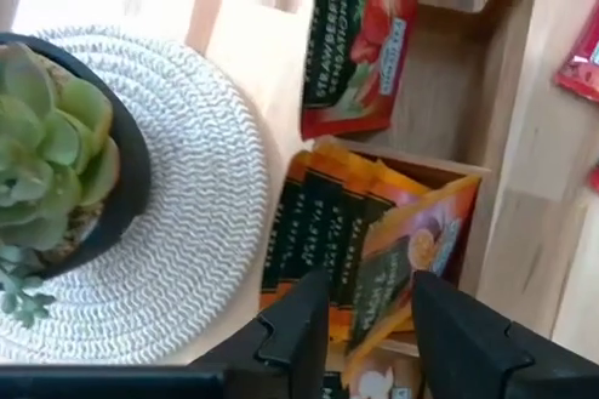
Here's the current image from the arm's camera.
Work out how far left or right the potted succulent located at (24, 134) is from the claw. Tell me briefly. Just about 11.9 centimeters to the left.
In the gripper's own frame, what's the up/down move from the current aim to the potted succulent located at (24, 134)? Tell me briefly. Looks like 3.8 centimeters up.
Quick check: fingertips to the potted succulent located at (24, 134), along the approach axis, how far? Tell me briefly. About 3.8 centimeters, forward only.
